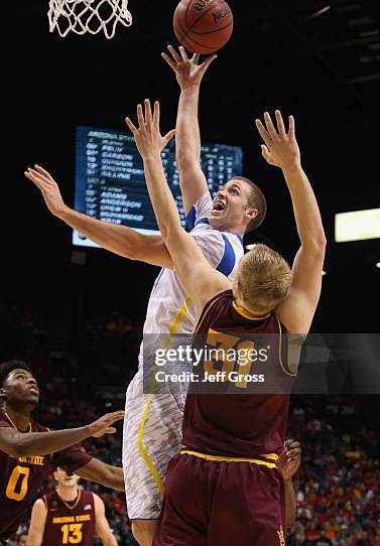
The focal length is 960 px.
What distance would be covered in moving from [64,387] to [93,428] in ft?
35.9

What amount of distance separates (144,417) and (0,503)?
1.70m

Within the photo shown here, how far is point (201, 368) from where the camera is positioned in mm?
3147

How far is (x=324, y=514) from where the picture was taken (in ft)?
44.0

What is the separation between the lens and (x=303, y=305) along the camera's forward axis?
10.2 feet

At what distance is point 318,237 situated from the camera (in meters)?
3.15

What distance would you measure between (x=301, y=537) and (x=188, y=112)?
31.4 ft

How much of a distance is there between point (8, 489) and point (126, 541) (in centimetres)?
693

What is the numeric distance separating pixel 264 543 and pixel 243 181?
4.89ft

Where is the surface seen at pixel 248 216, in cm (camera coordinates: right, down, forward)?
(23, -23, 381)

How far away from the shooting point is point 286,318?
10.1 feet

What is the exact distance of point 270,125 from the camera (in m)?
3.23

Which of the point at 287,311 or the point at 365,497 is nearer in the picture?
the point at 287,311

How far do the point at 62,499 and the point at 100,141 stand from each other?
543 cm

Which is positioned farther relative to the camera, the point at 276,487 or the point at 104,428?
the point at 104,428

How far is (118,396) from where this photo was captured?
15.1 metres

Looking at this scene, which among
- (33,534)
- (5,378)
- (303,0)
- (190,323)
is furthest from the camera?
(303,0)

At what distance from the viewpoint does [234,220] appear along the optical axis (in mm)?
3777

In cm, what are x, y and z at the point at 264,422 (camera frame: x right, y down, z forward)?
(23, 47, 304)

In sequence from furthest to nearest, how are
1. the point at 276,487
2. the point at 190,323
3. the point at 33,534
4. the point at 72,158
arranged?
the point at 72,158
the point at 33,534
the point at 190,323
the point at 276,487

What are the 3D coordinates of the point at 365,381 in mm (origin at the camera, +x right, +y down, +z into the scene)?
(3064, 1893, 16879)

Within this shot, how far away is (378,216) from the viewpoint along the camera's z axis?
13.5 m
